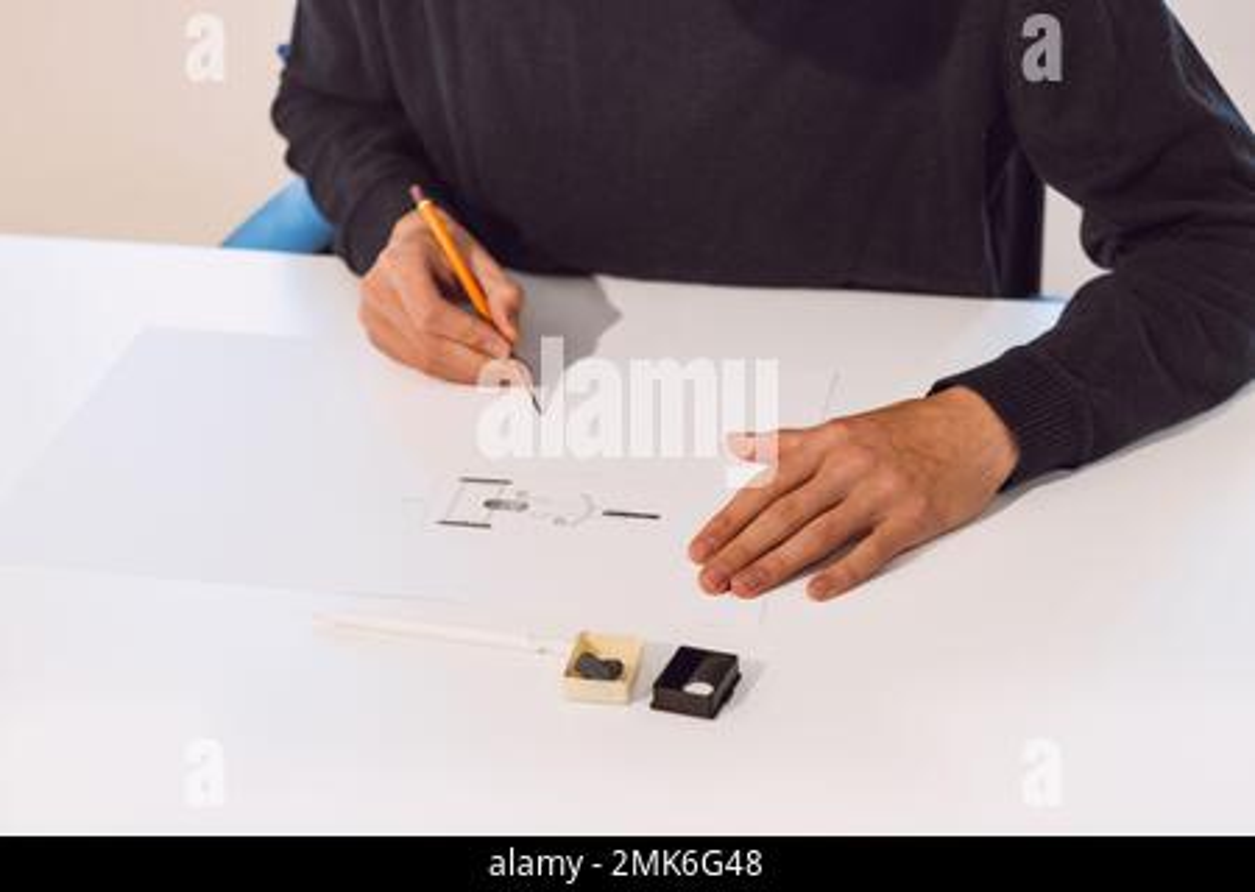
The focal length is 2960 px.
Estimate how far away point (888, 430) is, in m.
1.57
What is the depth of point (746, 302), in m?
1.79
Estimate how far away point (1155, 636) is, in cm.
145.2
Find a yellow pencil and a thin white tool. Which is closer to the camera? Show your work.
Yellow pencil: pixel (464, 274), depth ≈ 173.0 cm
Thin white tool: pixel (439, 634), depth ≈ 145.9 cm
Depths: 145.9 < 173.0
Closer to the camera: thin white tool
